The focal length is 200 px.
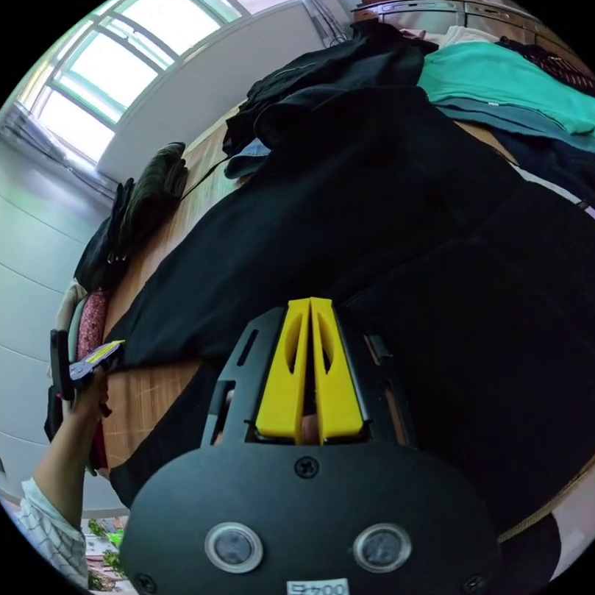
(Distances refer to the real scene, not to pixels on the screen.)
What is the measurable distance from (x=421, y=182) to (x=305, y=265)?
0.464 feet

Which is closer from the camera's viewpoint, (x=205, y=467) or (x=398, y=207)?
(x=205, y=467)

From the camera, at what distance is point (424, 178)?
6.22 inches

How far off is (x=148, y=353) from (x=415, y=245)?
0.42m

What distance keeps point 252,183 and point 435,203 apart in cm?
25.7

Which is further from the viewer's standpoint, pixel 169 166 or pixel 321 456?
pixel 169 166

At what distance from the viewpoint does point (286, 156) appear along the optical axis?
254 mm

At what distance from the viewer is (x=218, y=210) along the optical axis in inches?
12.84

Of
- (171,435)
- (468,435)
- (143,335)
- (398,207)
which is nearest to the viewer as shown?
(468,435)

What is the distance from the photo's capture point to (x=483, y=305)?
0.11 meters

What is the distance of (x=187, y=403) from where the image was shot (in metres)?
0.22

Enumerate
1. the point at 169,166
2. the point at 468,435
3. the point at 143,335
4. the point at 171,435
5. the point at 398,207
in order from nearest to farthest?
the point at 468,435
the point at 398,207
the point at 171,435
the point at 143,335
the point at 169,166

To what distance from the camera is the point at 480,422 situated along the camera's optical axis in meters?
0.08

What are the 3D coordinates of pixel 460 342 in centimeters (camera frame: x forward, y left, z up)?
(10.9, -10.9, -2.9)

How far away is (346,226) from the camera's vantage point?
0.18m

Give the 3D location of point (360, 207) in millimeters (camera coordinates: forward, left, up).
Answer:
(179, -59, 87)

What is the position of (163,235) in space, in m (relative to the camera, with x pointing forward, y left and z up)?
(0.513, 0.388, 0.182)

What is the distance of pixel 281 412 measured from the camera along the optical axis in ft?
0.20

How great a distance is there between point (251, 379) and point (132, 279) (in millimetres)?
731

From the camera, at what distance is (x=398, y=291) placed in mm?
143

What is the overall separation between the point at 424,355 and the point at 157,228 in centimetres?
76.2

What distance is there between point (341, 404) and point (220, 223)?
323 mm

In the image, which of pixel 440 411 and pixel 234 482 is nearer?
pixel 234 482
